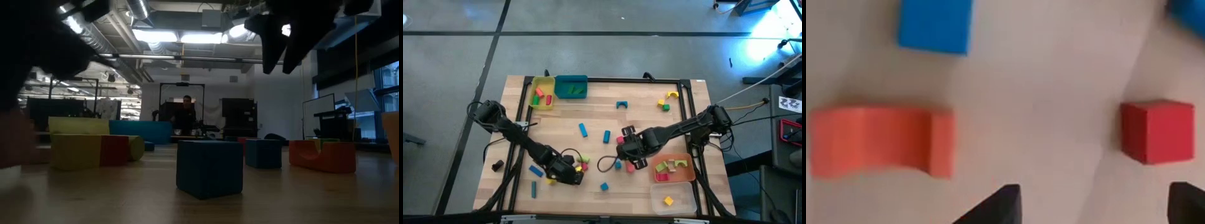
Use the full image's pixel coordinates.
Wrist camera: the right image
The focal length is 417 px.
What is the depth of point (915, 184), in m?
0.22
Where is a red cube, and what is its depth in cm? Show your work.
Position in the image: (1156, 130)
Edge pixels: (1120, 132), (1195, 132)
Size in pixels = 1195 − 1120 = 75 px
True size ≈ 4.1 cm
Distance = focal length × true size ÷ size in pixels = 417 × 4.1 ÷ 75 = 22.8 cm
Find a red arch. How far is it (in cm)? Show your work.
Position in the image: (880, 139)
Edge pixels: (810, 140), (954, 141)
Size in pixels = √((954 − 810)² + (141 − 140)²) = 144 px
True size ≈ 6.2 cm
Distance = focal length × true size ÷ size in pixels = 417 × 6.2 ÷ 144 = 18.0 cm
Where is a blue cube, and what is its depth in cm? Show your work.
Position in the image: (935, 13)
Edge pixels: (899, 11), (971, 21)
Size in pixels = √((971 − 899)² + (21 − 11)²) = 73 px
True size ≈ 3.1 cm
Distance = focal length × true size ÷ size in pixels = 417 × 3.1 ÷ 73 = 17.7 cm
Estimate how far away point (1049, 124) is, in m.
0.23
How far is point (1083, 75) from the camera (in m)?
0.23
